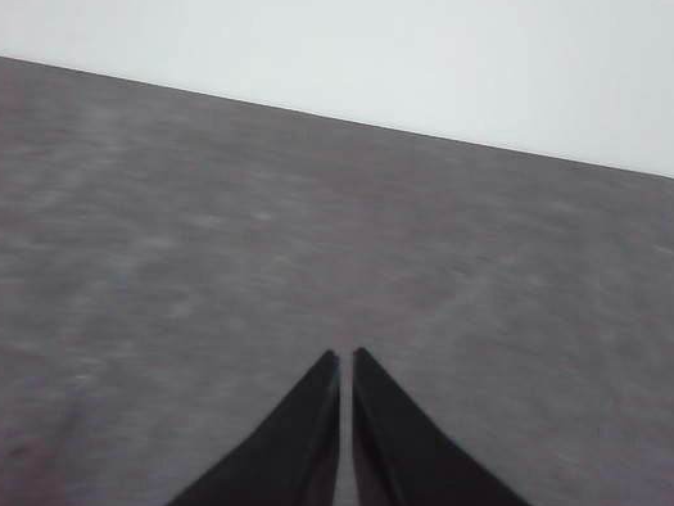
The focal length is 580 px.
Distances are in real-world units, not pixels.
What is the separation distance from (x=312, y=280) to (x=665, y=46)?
536 millimetres

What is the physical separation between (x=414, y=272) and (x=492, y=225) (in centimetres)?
13.8

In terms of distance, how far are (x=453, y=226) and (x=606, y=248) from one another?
152 mm

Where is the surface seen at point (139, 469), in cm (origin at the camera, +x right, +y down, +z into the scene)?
(-8.9, 9.7, 26.6)

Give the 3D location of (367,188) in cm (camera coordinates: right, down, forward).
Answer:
(3.0, -6.4, 56.8)

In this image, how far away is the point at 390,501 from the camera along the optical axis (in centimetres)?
8.2

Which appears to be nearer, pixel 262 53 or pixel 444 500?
pixel 444 500

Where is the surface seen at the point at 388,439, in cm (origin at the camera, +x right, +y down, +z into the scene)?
(0.8, 2.7, 8.6)

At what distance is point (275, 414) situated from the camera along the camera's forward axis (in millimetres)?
95

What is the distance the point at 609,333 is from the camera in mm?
430

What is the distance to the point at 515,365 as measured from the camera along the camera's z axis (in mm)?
379

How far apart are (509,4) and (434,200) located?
261 millimetres

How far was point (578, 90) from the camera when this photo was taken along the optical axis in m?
0.695

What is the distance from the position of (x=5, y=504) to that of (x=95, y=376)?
7.5 centimetres

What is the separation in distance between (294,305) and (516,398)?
0.151 m

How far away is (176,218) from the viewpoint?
0.454 metres

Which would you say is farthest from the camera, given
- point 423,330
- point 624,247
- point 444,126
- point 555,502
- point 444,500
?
point 444,126

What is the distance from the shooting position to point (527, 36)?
2.178 ft

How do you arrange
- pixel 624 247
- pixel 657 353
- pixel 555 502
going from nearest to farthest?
1. pixel 555 502
2. pixel 657 353
3. pixel 624 247

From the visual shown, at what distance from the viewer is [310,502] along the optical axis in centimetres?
8.8

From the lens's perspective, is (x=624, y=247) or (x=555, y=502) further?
(x=624, y=247)

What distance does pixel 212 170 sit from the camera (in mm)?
538

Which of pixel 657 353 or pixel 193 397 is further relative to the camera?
pixel 657 353
